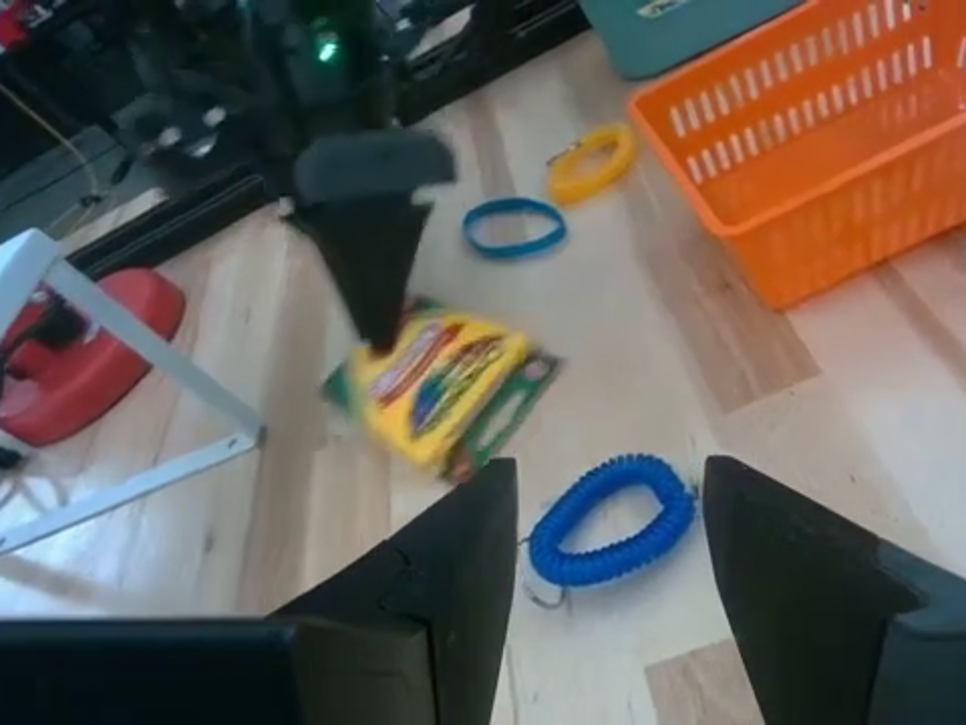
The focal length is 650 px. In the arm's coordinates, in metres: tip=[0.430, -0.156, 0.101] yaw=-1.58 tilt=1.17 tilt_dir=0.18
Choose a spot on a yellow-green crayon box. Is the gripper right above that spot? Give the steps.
Yellow-green crayon box: pixel (437, 383)
Going straight down, the gripper lands at: (755, 687)
Offset right in the picture ≈ -0.107 m
Offset up in the picture ≈ 0.136 m
Picture right, in the arm's axes = (cos(yaw), sin(yaw)) = (cos(-1.58), sin(-1.58)) = (-0.009, -1.000)
Picture up, in the arm's axes = (-sin(yaw), cos(yaw)) = (1.000, -0.009)
Move = offset right · picture right + offset up · picture up = -0.107 · (-0.009, -1.000) + 0.136 · (1.000, -0.009) = (0.137, 0.106) m
Target = tip + move = (0.430, -0.156) + (0.137, 0.106) = (0.567, -0.050) m
Length of the move = √(0.137² + 0.106²) = 0.173 m
Lined up (within 0.02 m)? 0.173 ≥ 0.02, so no
